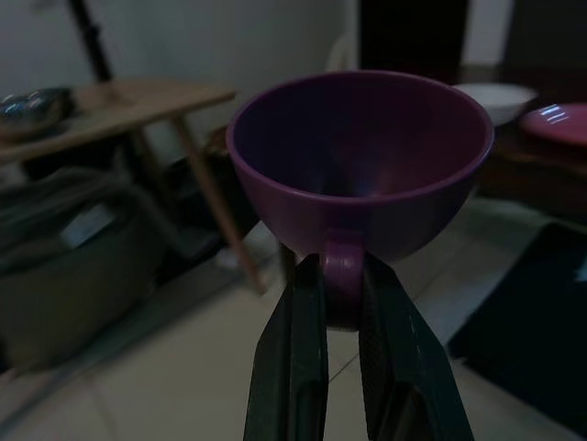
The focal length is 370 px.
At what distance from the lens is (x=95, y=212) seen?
1008 millimetres

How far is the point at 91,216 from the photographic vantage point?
1.000 metres

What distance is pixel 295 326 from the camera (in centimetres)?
7.4

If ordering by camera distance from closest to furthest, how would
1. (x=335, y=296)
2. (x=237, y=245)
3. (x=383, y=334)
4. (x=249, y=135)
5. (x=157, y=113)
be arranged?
(x=383, y=334) → (x=335, y=296) → (x=249, y=135) → (x=157, y=113) → (x=237, y=245)

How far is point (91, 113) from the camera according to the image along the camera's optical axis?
923mm

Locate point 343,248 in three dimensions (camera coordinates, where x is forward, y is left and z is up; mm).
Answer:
(95, -13, -9)

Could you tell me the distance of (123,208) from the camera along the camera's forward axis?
1100 mm

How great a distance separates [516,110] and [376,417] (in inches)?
28.75

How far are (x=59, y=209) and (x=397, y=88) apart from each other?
116.9 cm

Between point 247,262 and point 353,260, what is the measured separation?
1.136 m

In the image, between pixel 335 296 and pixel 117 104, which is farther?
pixel 117 104

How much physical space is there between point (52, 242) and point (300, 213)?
1.065 m

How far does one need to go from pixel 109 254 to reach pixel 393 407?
3.666ft

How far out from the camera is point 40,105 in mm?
760

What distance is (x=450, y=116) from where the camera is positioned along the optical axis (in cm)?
12.9

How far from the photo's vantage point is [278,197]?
0.099 m

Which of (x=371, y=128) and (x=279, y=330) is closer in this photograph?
(x=279, y=330)

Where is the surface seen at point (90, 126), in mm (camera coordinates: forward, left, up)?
(831, 452, 197)

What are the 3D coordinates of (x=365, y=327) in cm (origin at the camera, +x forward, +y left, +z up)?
(8.5, -1.7, -2.6)

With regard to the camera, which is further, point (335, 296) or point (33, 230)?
point (33, 230)

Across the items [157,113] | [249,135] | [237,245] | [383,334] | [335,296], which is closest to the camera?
[383,334]

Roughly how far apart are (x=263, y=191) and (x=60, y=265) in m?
1.059

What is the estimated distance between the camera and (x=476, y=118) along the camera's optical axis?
11.6cm
